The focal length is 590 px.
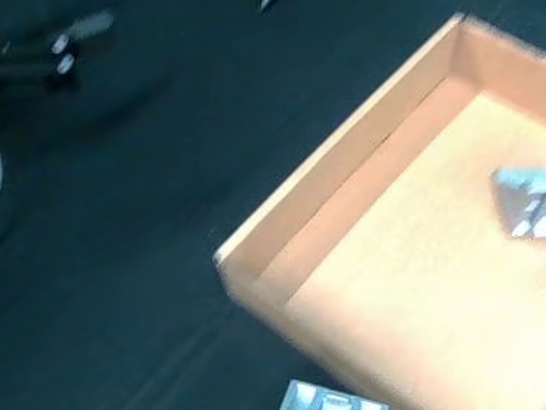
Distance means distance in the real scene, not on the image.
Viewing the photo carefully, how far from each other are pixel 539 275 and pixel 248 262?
0.477 ft

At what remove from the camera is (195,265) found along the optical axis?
1.015 ft

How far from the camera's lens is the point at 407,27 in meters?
0.399

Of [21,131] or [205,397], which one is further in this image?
[21,131]

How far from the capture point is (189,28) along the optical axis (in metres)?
0.413

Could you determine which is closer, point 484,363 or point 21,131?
point 484,363

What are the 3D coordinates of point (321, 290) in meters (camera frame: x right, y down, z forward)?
(0.024, 0.043, 0.294)

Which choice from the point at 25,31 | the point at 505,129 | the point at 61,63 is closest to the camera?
the point at 61,63

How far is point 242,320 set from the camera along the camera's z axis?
290 mm

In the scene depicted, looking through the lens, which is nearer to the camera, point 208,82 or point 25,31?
point 208,82

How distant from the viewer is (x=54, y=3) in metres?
0.438

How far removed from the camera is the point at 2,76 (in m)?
0.262

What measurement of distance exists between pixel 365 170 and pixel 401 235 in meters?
0.046

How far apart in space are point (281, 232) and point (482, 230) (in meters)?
0.106

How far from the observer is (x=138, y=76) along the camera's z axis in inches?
15.39

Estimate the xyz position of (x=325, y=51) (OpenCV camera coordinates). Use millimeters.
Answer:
(34, -100, 392)

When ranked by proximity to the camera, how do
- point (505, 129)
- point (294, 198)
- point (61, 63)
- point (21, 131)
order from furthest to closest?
1. point (21, 131)
2. point (505, 129)
3. point (294, 198)
4. point (61, 63)

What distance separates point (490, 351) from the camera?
27.0 centimetres

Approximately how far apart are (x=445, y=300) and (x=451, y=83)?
0.148 m

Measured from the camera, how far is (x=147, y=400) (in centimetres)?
27.0

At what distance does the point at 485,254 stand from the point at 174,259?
163 mm

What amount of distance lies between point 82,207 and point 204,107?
9.7 centimetres

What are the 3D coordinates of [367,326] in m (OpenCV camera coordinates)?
(0.046, 0.059, 0.281)
